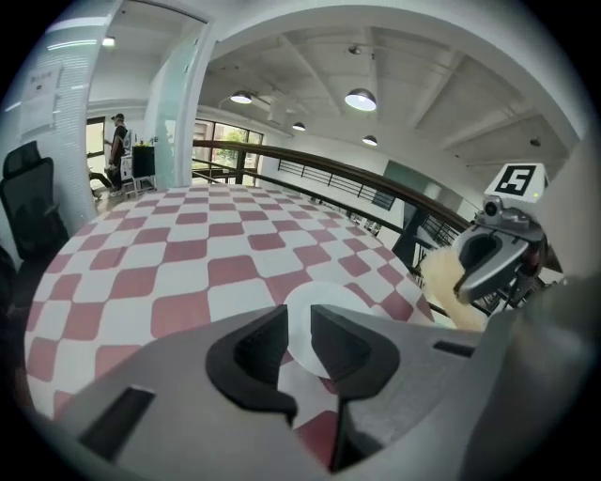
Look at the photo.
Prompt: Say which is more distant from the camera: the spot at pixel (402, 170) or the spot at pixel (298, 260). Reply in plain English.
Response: The spot at pixel (402, 170) is further away.

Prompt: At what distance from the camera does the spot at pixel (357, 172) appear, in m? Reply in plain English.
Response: Estimated at 0.73 m.

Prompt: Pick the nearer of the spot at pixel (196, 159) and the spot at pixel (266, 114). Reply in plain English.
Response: Looks like the spot at pixel (196, 159).

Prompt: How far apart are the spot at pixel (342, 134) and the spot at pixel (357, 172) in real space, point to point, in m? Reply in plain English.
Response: Best guess: 5.48 m.

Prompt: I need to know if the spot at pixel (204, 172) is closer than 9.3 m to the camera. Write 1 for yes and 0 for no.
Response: 1

